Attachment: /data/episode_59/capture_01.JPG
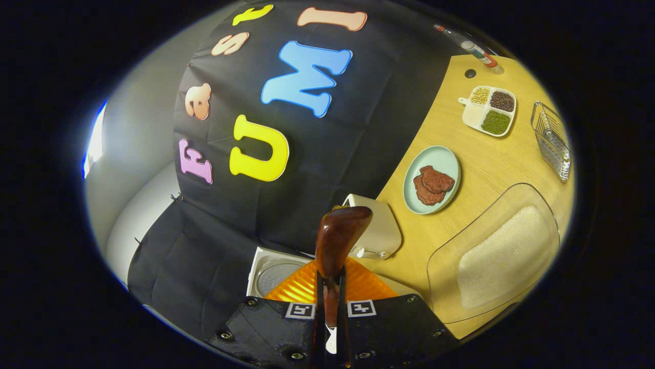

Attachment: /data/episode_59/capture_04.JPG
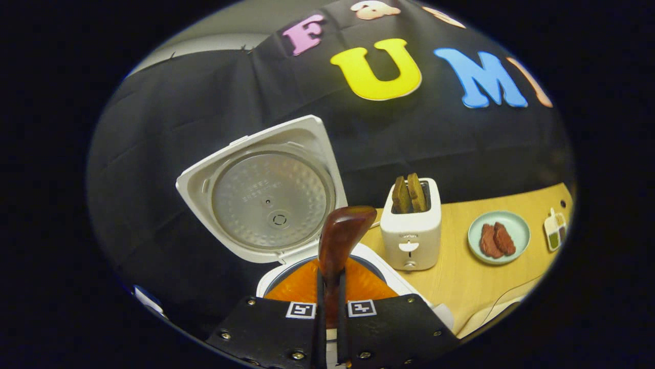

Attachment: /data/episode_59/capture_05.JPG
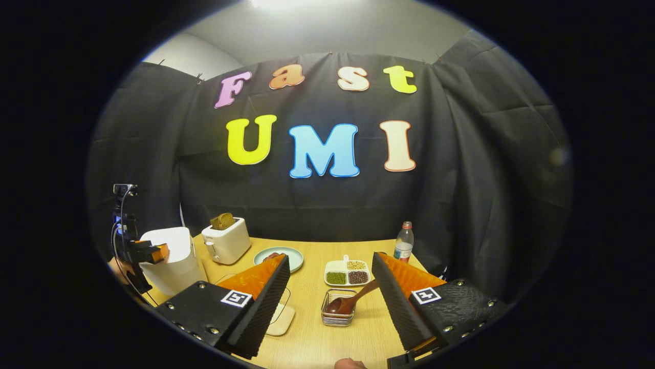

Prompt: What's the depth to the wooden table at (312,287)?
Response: 44.1cm

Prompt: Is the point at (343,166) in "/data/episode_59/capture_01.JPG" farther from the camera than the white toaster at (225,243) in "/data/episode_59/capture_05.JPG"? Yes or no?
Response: yes

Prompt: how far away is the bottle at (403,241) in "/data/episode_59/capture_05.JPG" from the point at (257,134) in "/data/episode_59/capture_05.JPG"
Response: 91.3cm

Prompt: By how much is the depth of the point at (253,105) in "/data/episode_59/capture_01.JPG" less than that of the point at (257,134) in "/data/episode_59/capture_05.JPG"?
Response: 25.7cm

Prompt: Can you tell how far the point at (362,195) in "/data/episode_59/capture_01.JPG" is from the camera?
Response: 75.5cm

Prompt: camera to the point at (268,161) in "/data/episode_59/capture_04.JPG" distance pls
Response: 20.8cm

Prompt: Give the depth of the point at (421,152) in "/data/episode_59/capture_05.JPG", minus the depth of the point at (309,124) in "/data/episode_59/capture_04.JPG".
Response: 57.0cm

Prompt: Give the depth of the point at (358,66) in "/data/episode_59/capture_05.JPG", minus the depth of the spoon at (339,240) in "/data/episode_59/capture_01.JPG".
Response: 69.7cm

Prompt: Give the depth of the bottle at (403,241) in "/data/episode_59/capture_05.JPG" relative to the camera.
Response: 45.7cm

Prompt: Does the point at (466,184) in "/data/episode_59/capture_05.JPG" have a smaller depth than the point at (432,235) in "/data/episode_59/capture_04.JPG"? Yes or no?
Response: no

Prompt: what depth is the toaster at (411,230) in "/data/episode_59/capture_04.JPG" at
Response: 25.0cm

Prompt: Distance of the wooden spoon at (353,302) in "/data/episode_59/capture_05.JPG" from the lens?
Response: 27.0cm

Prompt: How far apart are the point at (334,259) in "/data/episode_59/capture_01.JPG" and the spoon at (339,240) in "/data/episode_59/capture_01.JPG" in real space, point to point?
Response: 1.8cm

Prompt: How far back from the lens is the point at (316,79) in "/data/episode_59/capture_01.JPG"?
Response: 48.5cm

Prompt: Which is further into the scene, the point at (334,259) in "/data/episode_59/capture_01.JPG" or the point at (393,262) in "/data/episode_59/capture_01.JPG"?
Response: the point at (393,262) in "/data/episode_59/capture_01.JPG"

